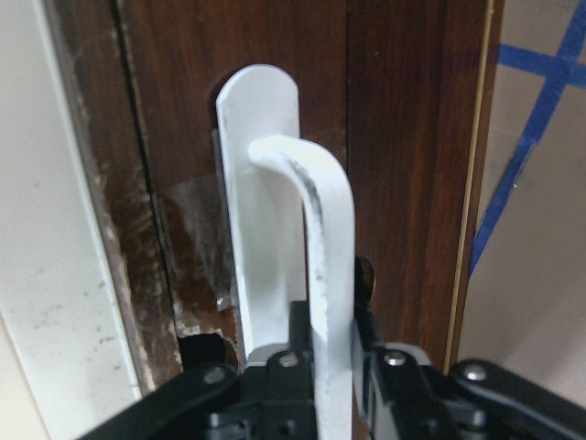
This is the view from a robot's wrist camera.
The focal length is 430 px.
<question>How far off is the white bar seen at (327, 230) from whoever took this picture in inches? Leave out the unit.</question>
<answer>4.6</answer>
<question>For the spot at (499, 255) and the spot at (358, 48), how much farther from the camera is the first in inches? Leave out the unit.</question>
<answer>3.9</answer>
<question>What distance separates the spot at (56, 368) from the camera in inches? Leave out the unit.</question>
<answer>4.7</answer>
